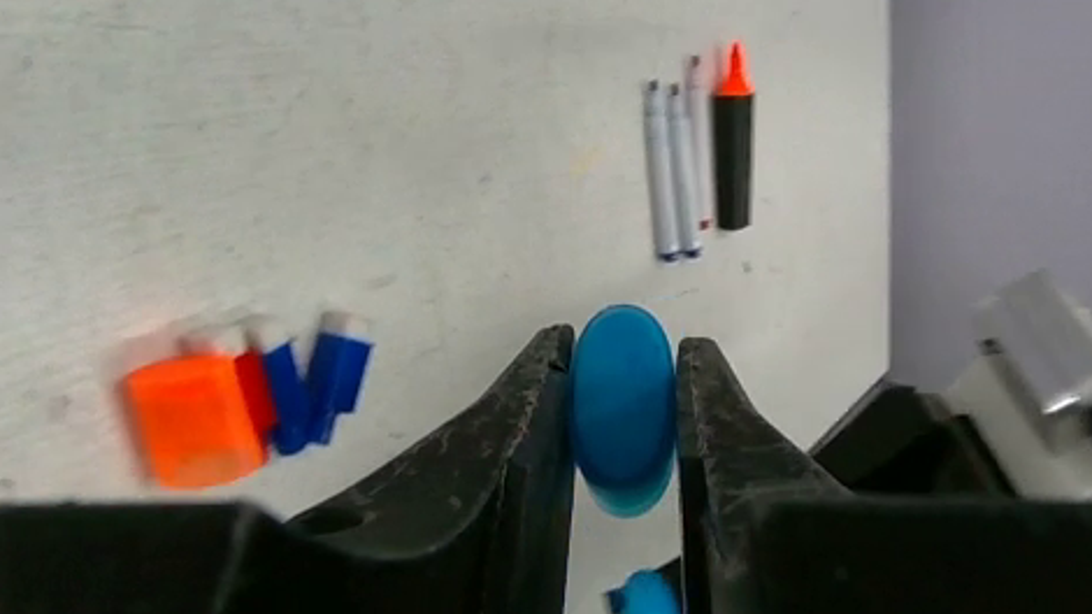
Out of the thin white pen at 684,163 and the blue highlighter at 621,419, closest to the camera is the blue highlighter.
The segment joining the blue highlighter at 621,419 and the thin white pen at 684,163 has a length of 13.2 inches.
The blue highlighter at 621,419 measures 0.5 inches across.
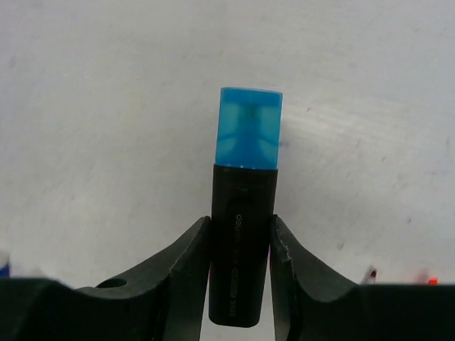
The segment joining the cap at 249,124 and the blue highlighter at 246,166 has a length of 0.7 inches.
The cap at 249,124 measures 1.0 inches across.
